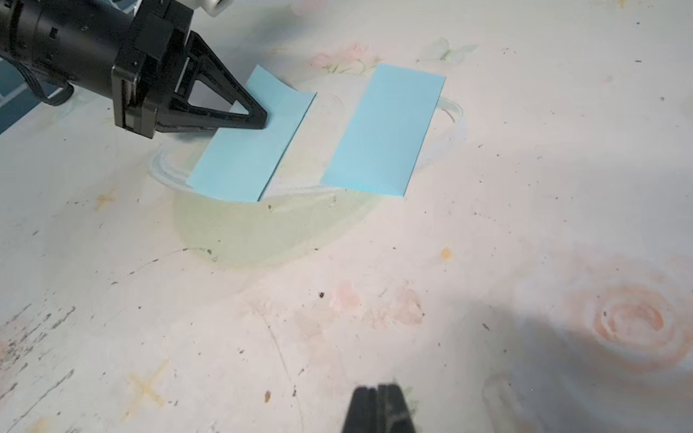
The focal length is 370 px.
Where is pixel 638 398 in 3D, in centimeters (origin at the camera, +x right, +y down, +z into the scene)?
(11.8, 6.8, 14.5)

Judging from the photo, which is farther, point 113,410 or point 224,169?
point 224,169

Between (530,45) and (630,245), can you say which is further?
(530,45)

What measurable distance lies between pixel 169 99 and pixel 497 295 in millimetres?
246

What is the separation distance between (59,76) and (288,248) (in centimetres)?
19.0

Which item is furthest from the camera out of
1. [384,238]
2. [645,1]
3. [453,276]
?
[645,1]

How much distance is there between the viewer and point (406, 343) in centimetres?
18.5

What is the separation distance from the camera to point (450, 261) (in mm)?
202

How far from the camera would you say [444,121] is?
0.872ft

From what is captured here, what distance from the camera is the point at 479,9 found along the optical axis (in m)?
0.337

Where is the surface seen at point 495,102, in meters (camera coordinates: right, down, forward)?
(0.111, -0.079, 0.261)

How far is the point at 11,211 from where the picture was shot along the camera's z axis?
14.50 inches

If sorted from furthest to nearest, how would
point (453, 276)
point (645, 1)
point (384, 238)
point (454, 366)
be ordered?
point (645, 1) > point (384, 238) > point (453, 276) > point (454, 366)

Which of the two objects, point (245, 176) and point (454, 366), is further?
point (245, 176)

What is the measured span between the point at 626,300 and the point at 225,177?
0.273 meters

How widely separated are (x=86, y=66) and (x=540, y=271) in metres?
0.300

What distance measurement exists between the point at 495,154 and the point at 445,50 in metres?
0.130

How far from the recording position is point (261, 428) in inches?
7.27

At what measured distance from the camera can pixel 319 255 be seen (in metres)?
0.231

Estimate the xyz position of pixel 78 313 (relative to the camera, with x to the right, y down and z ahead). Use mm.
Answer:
(-181, 60, 264)

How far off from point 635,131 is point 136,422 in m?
0.324

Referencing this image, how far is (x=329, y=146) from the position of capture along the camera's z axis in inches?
11.30

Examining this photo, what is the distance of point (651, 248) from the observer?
174 millimetres
